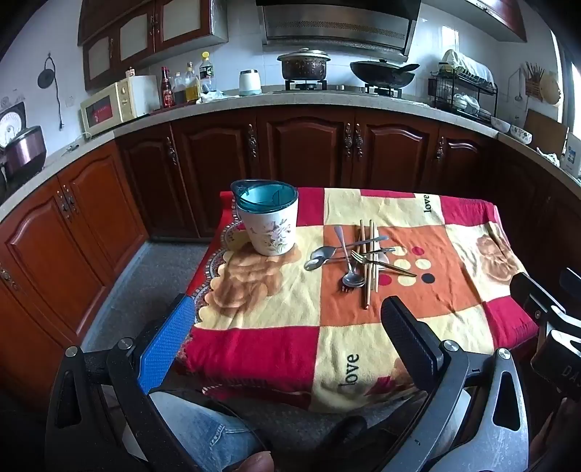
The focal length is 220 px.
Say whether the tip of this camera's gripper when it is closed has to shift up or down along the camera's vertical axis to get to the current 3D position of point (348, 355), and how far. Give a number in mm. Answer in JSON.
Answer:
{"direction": "down", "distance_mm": 136}

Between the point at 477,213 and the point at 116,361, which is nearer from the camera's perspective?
the point at 116,361

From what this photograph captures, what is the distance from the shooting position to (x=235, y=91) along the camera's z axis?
118.2 cm

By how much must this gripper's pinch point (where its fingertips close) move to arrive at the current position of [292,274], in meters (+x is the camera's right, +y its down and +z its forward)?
(0.010, 0.034, 0.287)

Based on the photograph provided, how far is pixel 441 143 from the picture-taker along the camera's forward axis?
2.537ft

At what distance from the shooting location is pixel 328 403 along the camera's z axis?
0.287 metres

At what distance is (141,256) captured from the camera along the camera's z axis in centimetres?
120.2

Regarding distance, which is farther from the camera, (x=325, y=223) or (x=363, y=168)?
(x=363, y=168)

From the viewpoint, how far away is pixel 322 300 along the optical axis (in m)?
0.367

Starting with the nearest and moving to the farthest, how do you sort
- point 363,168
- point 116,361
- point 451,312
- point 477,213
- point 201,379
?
point 116,361 → point 201,379 → point 451,312 → point 477,213 → point 363,168

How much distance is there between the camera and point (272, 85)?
1.165 m

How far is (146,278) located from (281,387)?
1148mm

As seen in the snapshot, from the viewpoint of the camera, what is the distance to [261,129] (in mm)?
844

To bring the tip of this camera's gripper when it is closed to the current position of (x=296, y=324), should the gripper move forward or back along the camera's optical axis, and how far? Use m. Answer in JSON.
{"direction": "forward", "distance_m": 0.201}

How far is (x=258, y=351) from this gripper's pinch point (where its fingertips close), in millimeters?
217

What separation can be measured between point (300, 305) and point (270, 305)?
5.0cm

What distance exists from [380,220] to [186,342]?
1.647ft

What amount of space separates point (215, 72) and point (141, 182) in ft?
2.774

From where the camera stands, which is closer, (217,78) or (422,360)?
(422,360)

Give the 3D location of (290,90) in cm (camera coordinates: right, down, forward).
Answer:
(1.5, -67.5, 87.5)

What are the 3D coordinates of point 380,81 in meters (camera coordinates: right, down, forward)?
(0.441, -0.745, 0.809)

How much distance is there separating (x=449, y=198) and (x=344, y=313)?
0.486 metres

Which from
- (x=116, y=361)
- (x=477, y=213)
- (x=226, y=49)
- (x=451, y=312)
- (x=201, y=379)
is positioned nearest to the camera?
(x=116, y=361)

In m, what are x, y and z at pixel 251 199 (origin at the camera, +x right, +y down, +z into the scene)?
(-0.075, -0.079, 0.460)

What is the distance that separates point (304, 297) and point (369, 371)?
0.166 meters

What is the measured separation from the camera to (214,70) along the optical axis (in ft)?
3.609

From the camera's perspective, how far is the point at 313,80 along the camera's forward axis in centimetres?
87.4
